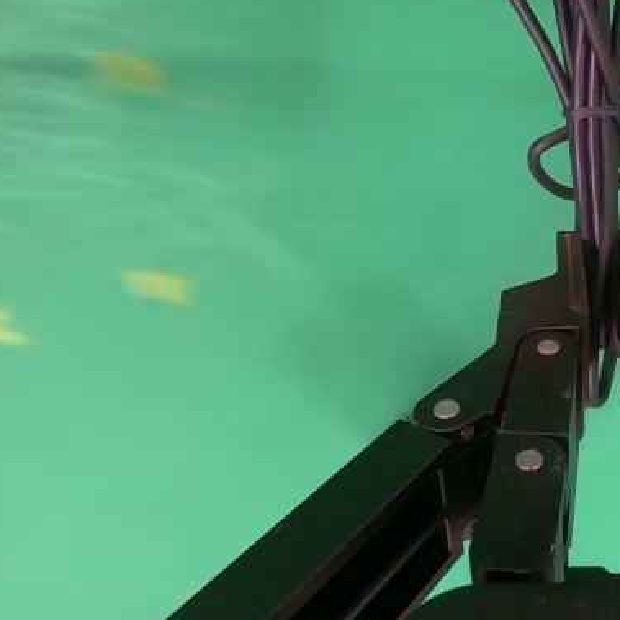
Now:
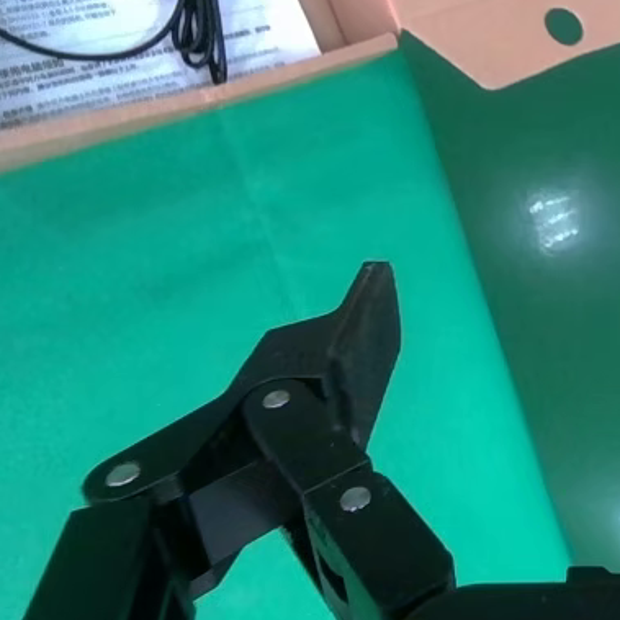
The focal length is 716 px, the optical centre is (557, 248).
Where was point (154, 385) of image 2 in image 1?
[480, 174]
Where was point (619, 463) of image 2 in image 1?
out of view
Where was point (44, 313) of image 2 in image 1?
[425, 69]
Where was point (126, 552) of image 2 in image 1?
on the gripper
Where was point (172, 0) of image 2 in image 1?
out of view
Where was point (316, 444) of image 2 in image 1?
on the gripper
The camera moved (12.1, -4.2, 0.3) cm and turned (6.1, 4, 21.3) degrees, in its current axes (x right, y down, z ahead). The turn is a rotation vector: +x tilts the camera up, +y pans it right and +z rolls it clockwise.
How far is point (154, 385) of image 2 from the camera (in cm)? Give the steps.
Same point in image 1: (480, 174)
Lens distortion: small
Corrected for the turn = (480, 174) rotated by (-6.1, -4, -21.3) degrees = (423, 291)
Parallax in x = 423 - 154 = 269 px
Pixels from centre = 423 - 557 = -134 px
Depth = (focal length * move right - pixels from centre * move ahead) / parallax = (716 * 12.1 - (-134) * 0.3) / 269 = (8663.6 - (-40.2)) / 269 = 8703.8 / 269 = 32.4 cm
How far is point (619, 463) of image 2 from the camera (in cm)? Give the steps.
Same point in image 1: out of view, so can't triangulate
Estimated depth ~ 49.3 cm
